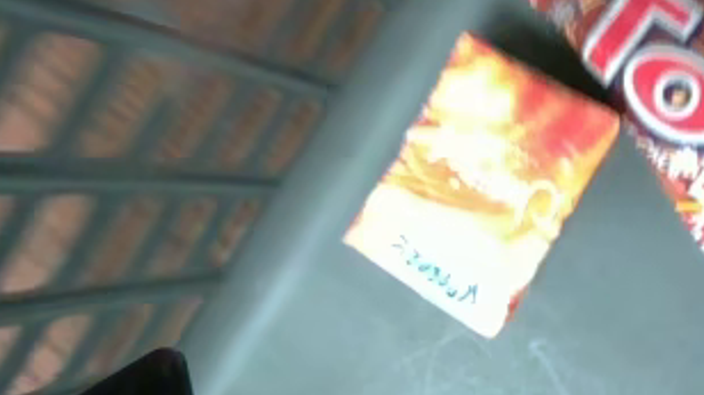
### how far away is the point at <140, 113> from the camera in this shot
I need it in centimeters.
about 18 centimeters

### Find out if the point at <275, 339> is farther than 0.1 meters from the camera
yes

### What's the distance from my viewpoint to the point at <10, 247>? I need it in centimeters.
about 18 centimeters

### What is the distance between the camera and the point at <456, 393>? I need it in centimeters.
about 24 centimeters

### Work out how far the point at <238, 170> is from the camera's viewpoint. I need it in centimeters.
about 23 centimeters

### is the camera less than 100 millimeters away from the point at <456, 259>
no

